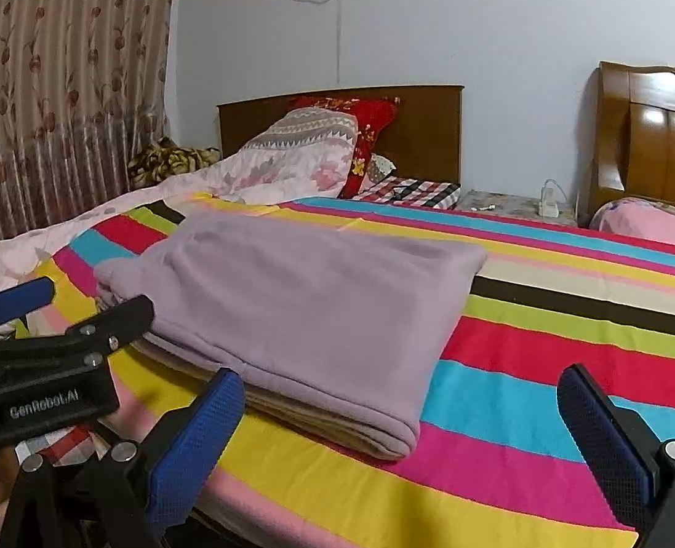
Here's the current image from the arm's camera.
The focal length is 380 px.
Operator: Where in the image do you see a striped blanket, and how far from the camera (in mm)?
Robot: (615, 351), 233 millimetres
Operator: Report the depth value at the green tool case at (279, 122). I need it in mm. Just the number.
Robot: no green tool case in view
